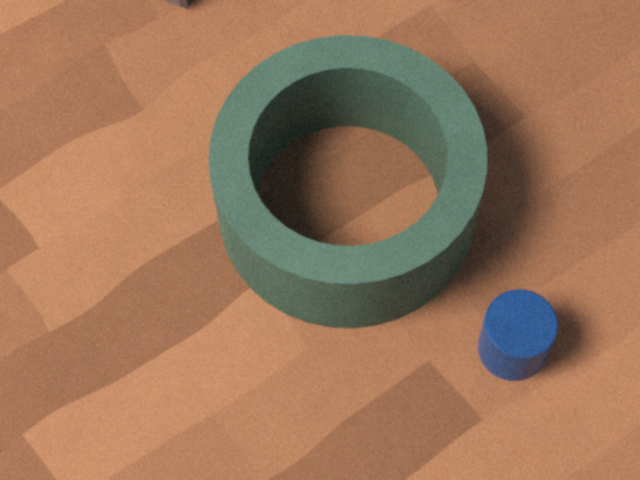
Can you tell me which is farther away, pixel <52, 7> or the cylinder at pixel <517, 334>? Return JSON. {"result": "pixel <52, 7>"}
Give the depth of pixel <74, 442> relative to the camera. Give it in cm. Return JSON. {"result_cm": 52.5}
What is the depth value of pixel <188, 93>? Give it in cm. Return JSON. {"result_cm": 58.6}
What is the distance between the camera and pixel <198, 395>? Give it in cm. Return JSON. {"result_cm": 53.2}
